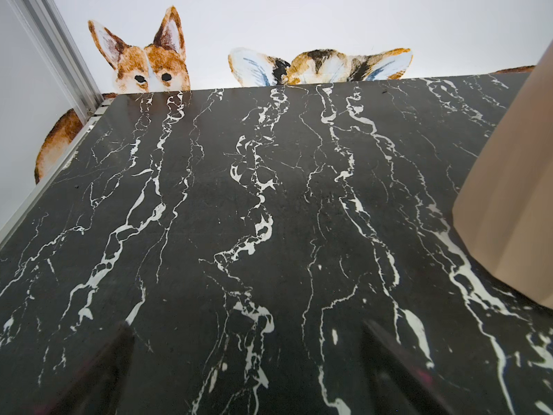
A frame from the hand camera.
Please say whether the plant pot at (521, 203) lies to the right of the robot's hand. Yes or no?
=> yes
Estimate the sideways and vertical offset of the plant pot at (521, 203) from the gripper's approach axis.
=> right: 15.5 cm / up: 2.8 cm
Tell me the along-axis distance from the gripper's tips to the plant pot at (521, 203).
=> approximately 5.4 cm
